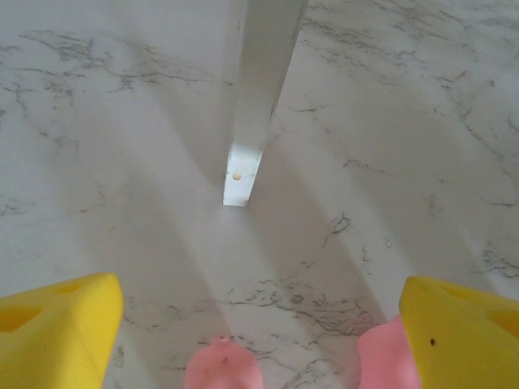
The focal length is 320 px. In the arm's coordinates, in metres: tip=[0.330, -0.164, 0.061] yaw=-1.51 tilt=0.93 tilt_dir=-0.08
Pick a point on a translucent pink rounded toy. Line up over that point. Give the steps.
Translucent pink rounded toy: at (224, 365)
Where the gripper would land: (239, 303)
Error right in the image ≈ -0.008 m
Error up in the image ≈ -0.022 m
Image right, in the arm's axes = (cos(yaw), sin(yaw)) = (cos(-1.51), sin(-1.51)) = (0.061, -0.998)
Image up, in the arm's axes = (-sin(yaw), cos(yaw)) = (0.998, 0.061)
Move = error right * image right + error up * image up = -0.008 * (0.061, -0.998) + (-0.022) * (0.998, 0.061) = (-0.022, 0.007) m
Goal = tip + move = (0.330, -0.164) + (-0.022, 0.007) = (0.308, -0.157) m
Length of the move = sqrt((-0.022)^2 + 0.007^2) = 0.023 m
Already lined up (within 0.02 m)? 0.023 >= 0.02, so no
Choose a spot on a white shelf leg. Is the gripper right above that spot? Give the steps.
White shelf leg: at (272, 20)
Where the gripper would land: (239, 303)
Error right in the image ≈ -0.008 m (measured parallel to the ground, though from here the point appears right of the landing spot)
Error up in the image ≈ 0.049 m
Image right, in the arm's axes = (cos(yaw), sin(yaw)) = (cos(-1.51), sin(-1.51)) = (0.061, -0.998)
Image up, in the arm's axes = (-sin(yaw), cos(yaw)) = (0.998, 0.061)
Move = error right * image right + error up * image up = -0.008 * (0.061, -0.998) + 0.049 * (0.998, 0.061) = (0.048, 0.011) m
Goal = tip + move = (0.330, -0.164) + (0.048, 0.011) = (0.378, -0.153) m
Length of the move = sqrt(0.048^2 + 0.011^2) = 0.049 m
Lined up (within 0.02 m)? 0.049 >= 0.02, so no
